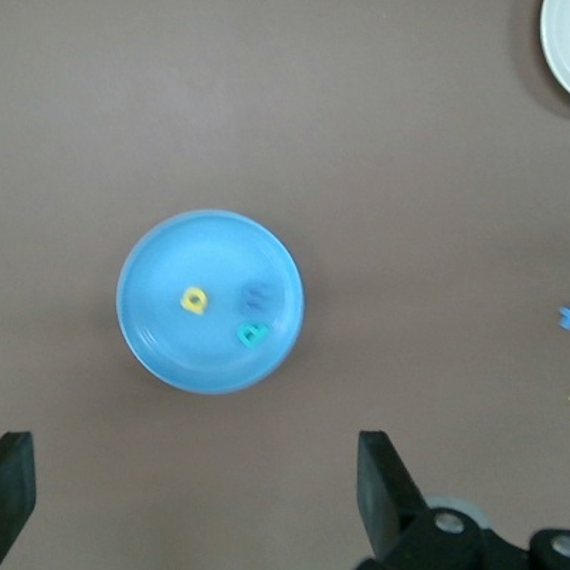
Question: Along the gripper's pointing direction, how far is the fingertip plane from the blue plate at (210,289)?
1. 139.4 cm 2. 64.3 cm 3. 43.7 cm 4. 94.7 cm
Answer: 3. 43.7 cm

